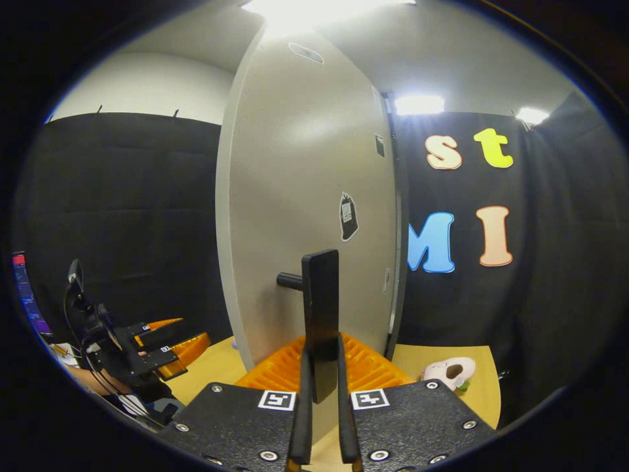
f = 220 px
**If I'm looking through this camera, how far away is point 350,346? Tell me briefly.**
Roughly 11.7 cm.

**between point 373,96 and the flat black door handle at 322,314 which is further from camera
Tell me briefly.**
Point 373,96 is the farther one.

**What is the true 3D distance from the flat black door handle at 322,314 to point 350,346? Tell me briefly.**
Estimated: 3.5 cm.

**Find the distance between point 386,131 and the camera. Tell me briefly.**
34.9 cm.

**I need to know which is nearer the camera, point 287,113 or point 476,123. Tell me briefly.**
Point 287,113 is the nearer one.

